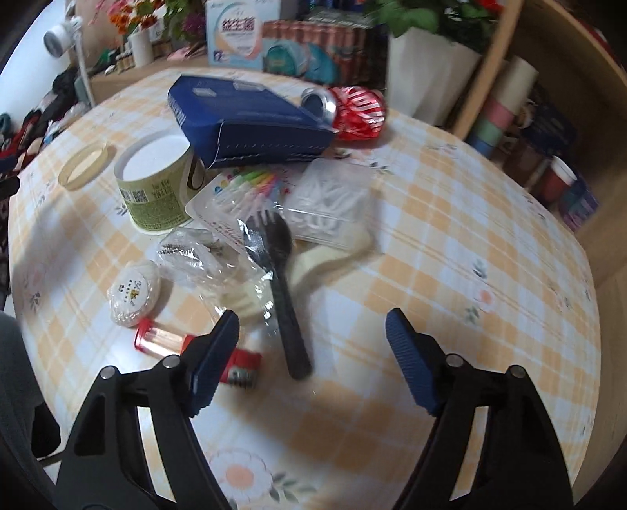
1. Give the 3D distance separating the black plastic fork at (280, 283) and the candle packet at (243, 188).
7.2 centimetres
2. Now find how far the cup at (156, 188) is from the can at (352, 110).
23.4 centimetres
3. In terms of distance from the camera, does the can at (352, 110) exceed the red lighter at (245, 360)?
yes
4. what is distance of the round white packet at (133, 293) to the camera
12.4 centimetres
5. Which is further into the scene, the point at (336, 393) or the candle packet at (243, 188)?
the candle packet at (243, 188)
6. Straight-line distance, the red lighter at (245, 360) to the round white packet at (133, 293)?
8.7 centimetres
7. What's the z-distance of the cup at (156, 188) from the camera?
14.0 centimetres
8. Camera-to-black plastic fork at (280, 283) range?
13.9 centimetres
